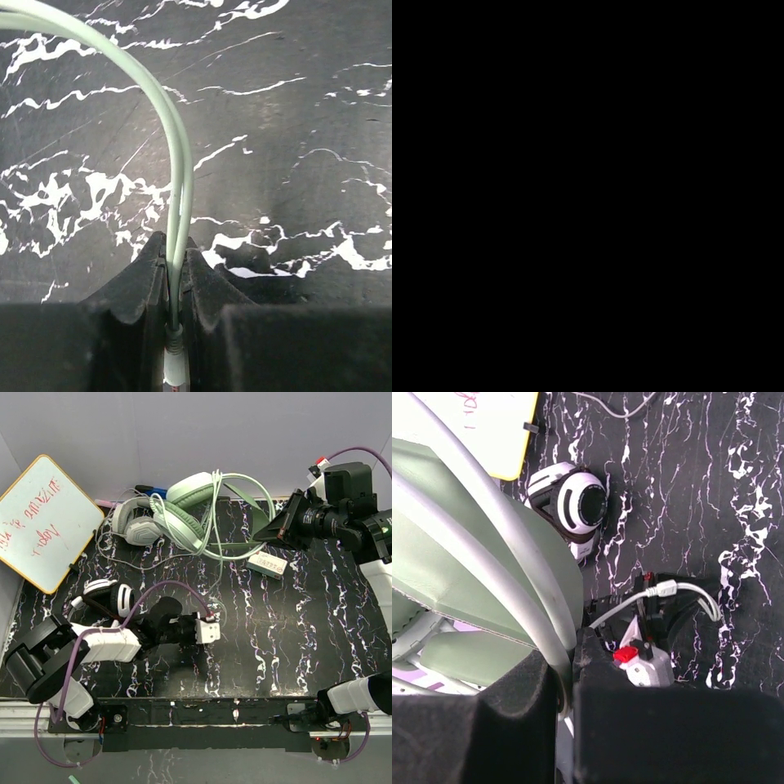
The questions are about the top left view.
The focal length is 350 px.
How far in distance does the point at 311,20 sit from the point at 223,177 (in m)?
0.088

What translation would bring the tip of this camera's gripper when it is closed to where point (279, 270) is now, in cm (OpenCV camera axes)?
(4.8, 1.6, 1.7)

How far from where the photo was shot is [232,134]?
18.2 cm

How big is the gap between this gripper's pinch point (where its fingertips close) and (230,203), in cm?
4.2

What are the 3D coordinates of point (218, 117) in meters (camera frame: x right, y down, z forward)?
(0.012, -0.041, 0.186)

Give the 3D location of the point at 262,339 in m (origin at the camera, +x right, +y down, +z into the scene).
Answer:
(0.006, 0.013, 0.032)

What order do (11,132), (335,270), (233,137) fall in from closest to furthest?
(335,270)
(233,137)
(11,132)

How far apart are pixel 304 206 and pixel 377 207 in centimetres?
3.0

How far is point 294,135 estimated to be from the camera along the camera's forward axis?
0.172m

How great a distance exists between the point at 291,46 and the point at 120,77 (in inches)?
3.87

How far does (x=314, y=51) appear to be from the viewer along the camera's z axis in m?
0.174

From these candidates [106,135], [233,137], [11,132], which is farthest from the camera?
[11,132]

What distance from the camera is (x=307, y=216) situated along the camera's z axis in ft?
0.540

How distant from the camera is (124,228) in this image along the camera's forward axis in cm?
19.6

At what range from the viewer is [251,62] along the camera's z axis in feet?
0.603

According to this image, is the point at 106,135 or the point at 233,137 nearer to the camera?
the point at 233,137

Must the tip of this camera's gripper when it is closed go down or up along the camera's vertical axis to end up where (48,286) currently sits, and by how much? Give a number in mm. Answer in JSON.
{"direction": "down", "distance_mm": 35}

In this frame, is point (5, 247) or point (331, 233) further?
point (5, 247)

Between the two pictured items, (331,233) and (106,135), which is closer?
(331,233)

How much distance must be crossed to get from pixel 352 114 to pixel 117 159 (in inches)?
4.89

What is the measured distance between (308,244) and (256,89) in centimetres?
8.1

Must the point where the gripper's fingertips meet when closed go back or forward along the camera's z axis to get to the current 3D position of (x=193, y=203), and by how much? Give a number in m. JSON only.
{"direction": "forward", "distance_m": 0.035}

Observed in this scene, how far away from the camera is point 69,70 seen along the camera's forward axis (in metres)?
0.225

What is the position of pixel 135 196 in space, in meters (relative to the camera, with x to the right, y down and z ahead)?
(-0.034, 0.000, 0.196)

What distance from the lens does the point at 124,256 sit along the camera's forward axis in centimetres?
19.3

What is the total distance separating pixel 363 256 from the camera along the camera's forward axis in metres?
0.155
